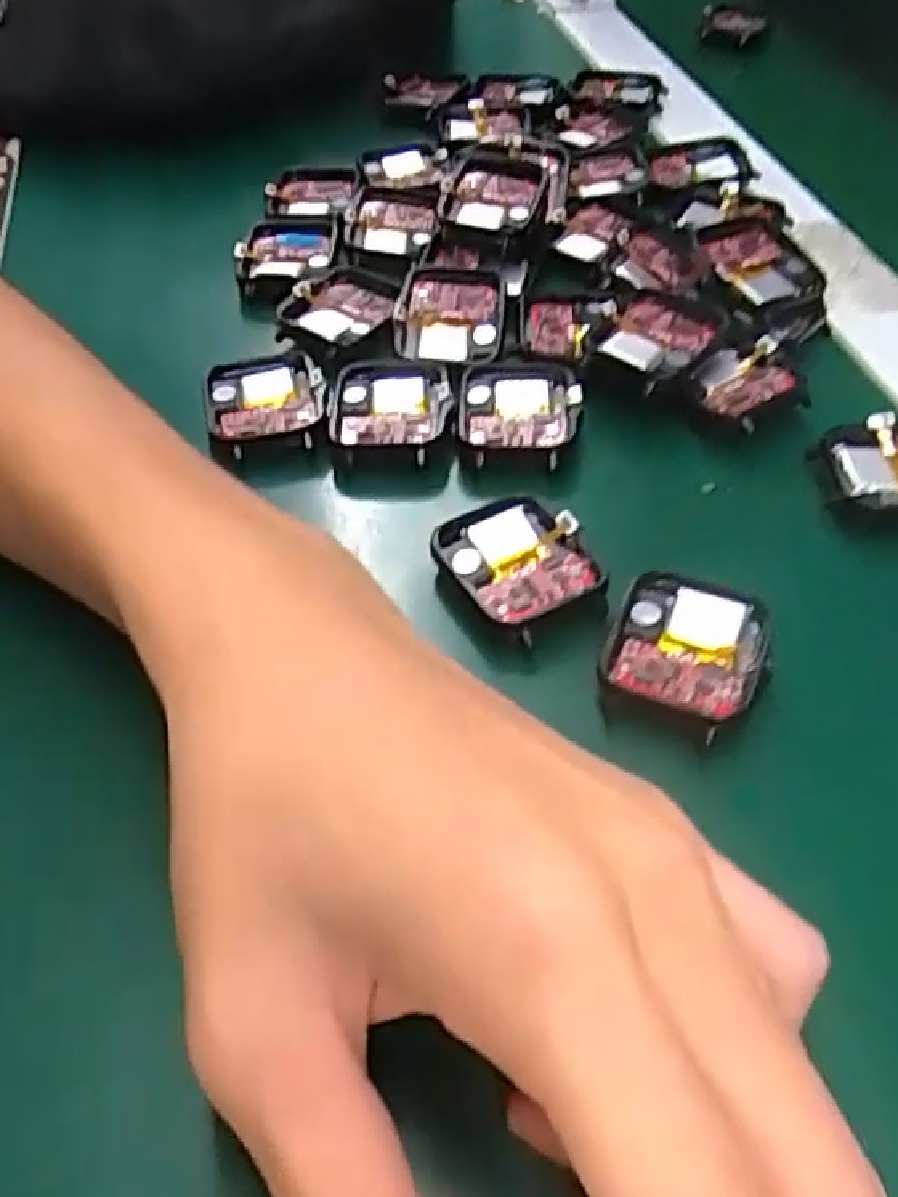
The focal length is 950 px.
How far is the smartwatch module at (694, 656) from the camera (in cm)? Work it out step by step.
Edges: (616, 618), (763, 683)
True span ≈ 4.0 cm
Span in the image = √((763 - 616)² + (683 - 618)²) = 161 px
Distance from the camera = focal length · true span / span in the image = 950 · 4.0 / 161 = 23.6 cm
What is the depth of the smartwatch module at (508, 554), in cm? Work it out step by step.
Edges: (454, 580), (578, 521)
True span ≈ 3.7 cm
Span in the image = √((578 - 454)² + (580 - 521)²) = 137 px
Distance from the camera = focal length · true span / span in the image = 950 · 3.7 / 137 = 25.7 cm
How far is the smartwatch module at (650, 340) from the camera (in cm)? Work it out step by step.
Edges: (615, 307), (708, 349)
True span ≈ 3.3 cm
Span in the image = √((708 - 615)² + (349 - 307)²) = 102 px
Distance from the camera = focal length · true span / span in the image = 950 · 3.3 / 102 = 30.7 cm
